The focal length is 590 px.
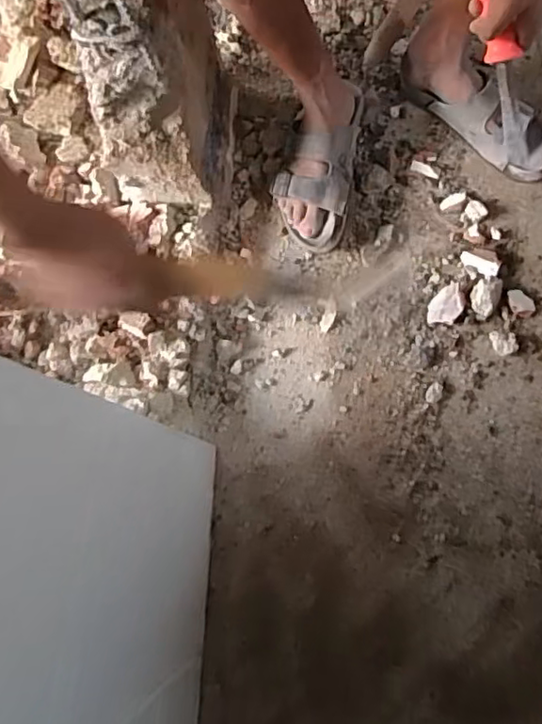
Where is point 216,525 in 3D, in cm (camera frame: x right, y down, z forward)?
(-5.7, 16.9, 75.7)

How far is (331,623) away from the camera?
2.381ft

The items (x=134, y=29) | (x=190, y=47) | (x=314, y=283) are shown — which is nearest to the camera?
(x=134, y=29)

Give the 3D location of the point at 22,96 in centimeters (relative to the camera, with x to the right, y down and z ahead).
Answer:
(-38.3, -40.9, 86.1)

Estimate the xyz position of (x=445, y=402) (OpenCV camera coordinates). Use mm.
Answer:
(216, 40, 746)

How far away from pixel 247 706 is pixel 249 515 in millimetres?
171

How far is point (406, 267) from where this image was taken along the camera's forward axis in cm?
78.4

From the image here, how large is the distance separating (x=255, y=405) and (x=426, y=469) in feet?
0.715

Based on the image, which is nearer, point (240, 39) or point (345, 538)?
point (345, 538)

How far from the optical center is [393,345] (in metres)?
0.768

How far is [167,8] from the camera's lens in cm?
57.6

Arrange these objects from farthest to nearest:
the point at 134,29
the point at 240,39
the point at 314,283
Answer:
the point at 240,39
the point at 314,283
the point at 134,29

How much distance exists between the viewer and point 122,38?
21.37 inches

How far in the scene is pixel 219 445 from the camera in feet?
2.536

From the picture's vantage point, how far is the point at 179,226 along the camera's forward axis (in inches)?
30.84

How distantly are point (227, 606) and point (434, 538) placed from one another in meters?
0.238

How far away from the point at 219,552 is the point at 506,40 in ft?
2.056

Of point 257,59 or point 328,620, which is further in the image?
point 257,59

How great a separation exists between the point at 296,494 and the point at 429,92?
566 mm

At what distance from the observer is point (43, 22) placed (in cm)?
85.5

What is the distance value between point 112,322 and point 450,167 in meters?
0.513

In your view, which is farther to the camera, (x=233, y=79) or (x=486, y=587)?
(x=233, y=79)

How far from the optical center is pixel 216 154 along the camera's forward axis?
770 millimetres
